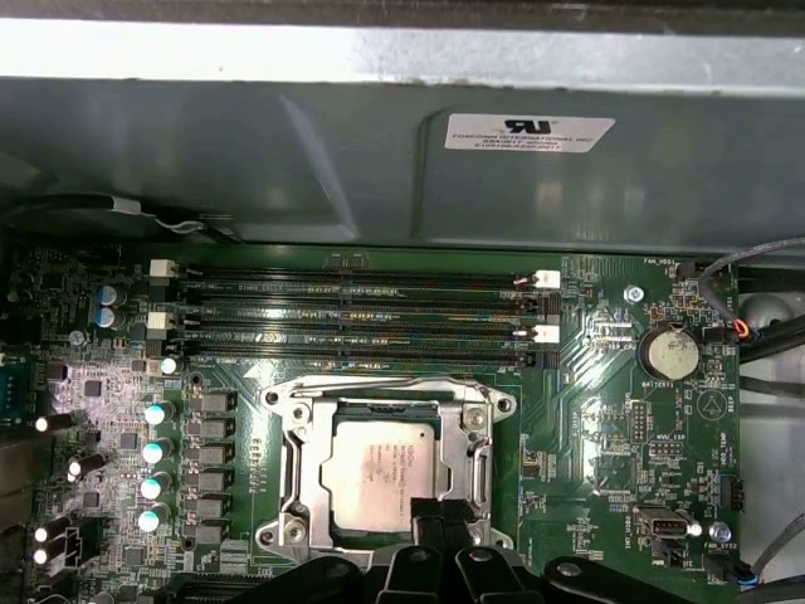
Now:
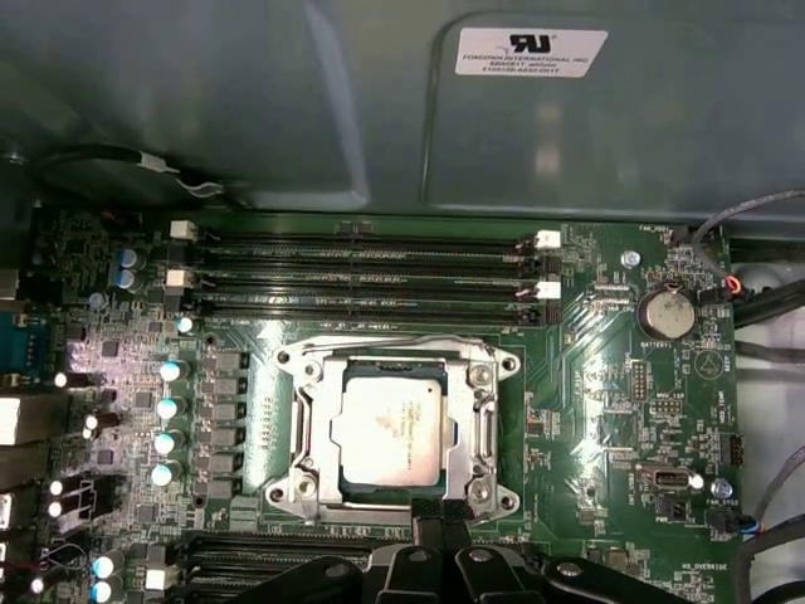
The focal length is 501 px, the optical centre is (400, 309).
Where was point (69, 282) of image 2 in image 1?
[48, 318]
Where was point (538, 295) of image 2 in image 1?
[536, 338]
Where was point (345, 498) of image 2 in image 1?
[336, 543]
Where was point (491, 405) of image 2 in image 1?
[485, 450]
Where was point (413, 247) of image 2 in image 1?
[405, 284]
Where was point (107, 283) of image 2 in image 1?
[87, 320]
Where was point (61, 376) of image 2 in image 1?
[42, 421]
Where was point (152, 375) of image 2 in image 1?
[137, 415]
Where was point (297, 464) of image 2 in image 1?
[287, 509]
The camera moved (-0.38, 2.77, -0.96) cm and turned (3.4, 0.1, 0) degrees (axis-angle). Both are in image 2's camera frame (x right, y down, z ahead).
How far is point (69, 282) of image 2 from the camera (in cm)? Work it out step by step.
Same point in image 1: (48, 318)
Lens distortion: small
With the camera's turn undone = (48, 318) rotated by (-3.4, -0.1, 0) degrees = (46, 348)
Shift in y = 348 - 282 = 66 px
Pixels from centre = 348 - 309 = 39 px
Depth = (focal length * move down - pixels from centre * move ahead) / shift = (501 * 2.77 - 39 * (-0.96)) / 66 = (1387.77 - (-37.44)) / 66 = 1425.21 / 66 = 21.6 cm
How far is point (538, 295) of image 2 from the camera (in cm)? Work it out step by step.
Same point in image 1: (536, 338)
Lens distortion: small
With the camera's turn undone = (536, 338) rotated by (-3.4, -0.1, 0) degrees = (536, 368)
Shift in y = 368 - 295 = 73 px
Pixels from centre = 368 - 309 = 59 px
Depth = (focal length * move down - pixels from centre * move ahead) / shift = (501 * 2.77 - 59 * (-0.96)) / 73 = (1387.77 - (-56.64)) / 73 = 1444.41 / 73 = 19.8 cm
